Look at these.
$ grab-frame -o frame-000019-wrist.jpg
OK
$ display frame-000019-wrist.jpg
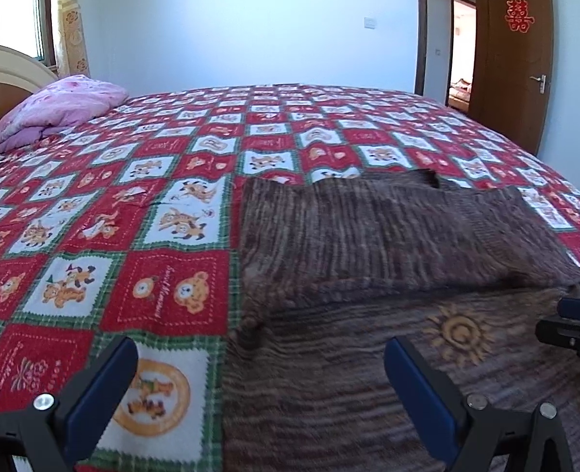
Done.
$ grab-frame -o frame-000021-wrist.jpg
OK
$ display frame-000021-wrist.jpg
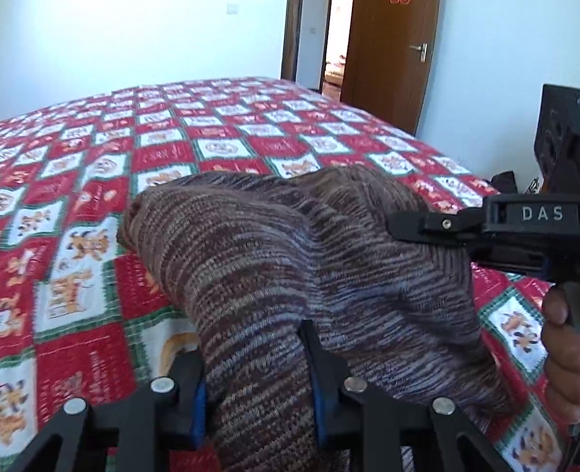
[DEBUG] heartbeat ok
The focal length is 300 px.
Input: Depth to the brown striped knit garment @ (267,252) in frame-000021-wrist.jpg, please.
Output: 4.7 inches.
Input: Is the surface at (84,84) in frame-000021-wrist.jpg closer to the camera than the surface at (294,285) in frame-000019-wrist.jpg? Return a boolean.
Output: False
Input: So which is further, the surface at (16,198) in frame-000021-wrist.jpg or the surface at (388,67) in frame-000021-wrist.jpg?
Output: The surface at (388,67) in frame-000021-wrist.jpg.
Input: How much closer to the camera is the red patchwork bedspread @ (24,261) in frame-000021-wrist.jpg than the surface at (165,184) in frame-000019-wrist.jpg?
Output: 5.2 inches.
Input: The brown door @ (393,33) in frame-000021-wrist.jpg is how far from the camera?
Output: 68.9 inches.
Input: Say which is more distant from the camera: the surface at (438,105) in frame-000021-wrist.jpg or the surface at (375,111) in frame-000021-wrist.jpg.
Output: The surface at (375,111) in frame-000021-wrist.jpg.
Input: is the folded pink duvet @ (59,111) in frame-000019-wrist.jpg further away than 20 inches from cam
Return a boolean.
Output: True
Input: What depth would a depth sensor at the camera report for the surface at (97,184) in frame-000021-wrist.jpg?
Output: 11.9 inches.
